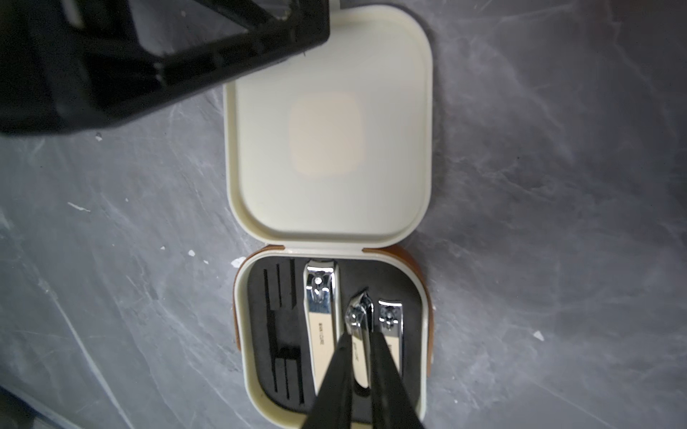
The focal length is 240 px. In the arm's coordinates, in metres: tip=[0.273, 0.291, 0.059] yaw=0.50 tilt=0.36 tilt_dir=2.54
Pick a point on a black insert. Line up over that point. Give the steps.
Black insert: at (283, 326)
Where the gripper would land: (361, 304)
Offset right in the picture ≈ -0.046 m
Offset up in the picture ≈ -0.019 m
Picture right, in the arm's axes = (cos(yaw), sin(yaw)) = (cos(0.50), sin(0.50)) = (0.878, 0.479)
Picture up, in the arm's axes = (-sin(yaw), cos(yaw)) = (-0.479, 0.878)
Move = offset right · picture right + offset up · picture up = -0.046 · (0.878, 0.479) + (-0.019) · (-0.479, 0.878) = (-0.031, -0.039) m
New position = tip + move = (0.273, 0.291) + (-0.031, -0.039) = (0.242, 0.252) m
Distance to move = √((-0.031)² + (-0.039)²) = 0.050 m
Lined up already (within 0.02 m)? 0.050 ≥ 0.02, so no
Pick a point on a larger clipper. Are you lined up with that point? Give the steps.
Larger clipper: at (321, 308)
Where the gripper would land: (361, 304)
Offset right in the picture ≈ -0.021 m
Offset up in the picture ≈ -0.002 m
Picture right, in the arm's axes = (cos(yaw), sin(yaw)) = (cos(0.50), sin(0.50)) = (0.878, 0.479)
Picture up, in the arm's axes = (-sin(yaw), cos(yaw)) = (-0.479, 0.878)
Move = offset right · picture right + offset up · picture up = -0.021 · (0.878, 0.479) + (-0.002) · (-0.479, 0.878) = (-0.017, -0.012) m
New position = tip + move = (0.273, 0.291) + (-0.017, -0.012) = (0.256, 0.279) m
Distance to move = √((-0.017)² + (-0.012)²) = 0.021 m
Lined up (within 0.02 m)? 0.021 ≥ 0.02, so no
